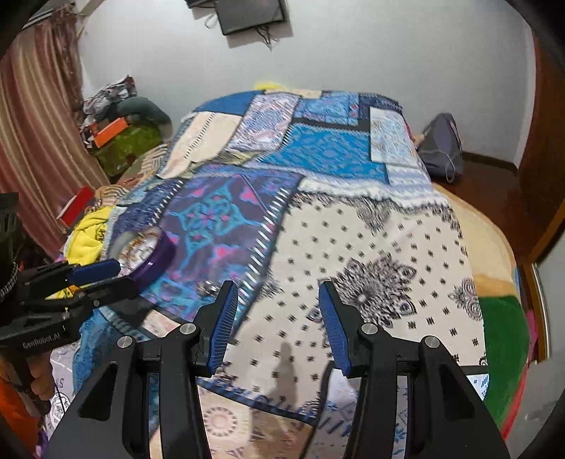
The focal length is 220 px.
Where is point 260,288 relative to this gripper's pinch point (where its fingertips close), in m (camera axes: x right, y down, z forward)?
(-0.018, 0.022, 0.098)

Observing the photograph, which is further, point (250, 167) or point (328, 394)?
point (250, 167)

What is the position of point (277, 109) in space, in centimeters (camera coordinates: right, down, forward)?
(0.5, -39.1, 61.0)

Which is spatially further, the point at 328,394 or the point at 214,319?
the point at 328,394

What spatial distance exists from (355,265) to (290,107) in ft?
1.89

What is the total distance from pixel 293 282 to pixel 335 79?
1342 mm

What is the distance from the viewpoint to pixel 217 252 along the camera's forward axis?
256 millimetres

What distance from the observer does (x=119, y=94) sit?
1082 mm

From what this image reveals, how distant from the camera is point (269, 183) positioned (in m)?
0.31

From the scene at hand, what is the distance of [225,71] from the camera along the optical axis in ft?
3.71

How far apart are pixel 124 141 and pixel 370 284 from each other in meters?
1.72

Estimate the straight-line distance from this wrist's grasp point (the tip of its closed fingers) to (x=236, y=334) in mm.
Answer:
91

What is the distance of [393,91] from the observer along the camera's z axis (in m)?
1.00

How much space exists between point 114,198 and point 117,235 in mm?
627

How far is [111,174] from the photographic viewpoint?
4.654ft

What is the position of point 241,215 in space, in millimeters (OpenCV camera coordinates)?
(-43, -23, 272)

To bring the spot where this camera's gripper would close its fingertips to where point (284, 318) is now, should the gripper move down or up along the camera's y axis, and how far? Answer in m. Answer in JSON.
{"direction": "down", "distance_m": 0.045}

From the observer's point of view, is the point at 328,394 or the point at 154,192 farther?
the point at 154,192

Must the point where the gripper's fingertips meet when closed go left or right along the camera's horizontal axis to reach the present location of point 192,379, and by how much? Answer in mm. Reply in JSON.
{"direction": "left", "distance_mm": 27}

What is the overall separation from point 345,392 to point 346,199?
0.699 feet

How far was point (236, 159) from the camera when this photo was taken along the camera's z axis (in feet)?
1.37

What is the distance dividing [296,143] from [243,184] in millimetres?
287

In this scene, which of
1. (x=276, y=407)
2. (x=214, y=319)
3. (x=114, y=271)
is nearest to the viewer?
(x=214, y=319)

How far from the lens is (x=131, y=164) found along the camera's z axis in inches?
42.76

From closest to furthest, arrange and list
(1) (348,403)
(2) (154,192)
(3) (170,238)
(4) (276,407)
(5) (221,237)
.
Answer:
(1) (348,403) < (4) (276,407) < (5) (221,237) < (3) (170,238) < (2) (154,192)

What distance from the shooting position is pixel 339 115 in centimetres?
54.9

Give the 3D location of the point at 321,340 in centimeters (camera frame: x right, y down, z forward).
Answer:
(3.9, 9.0, 16.7)
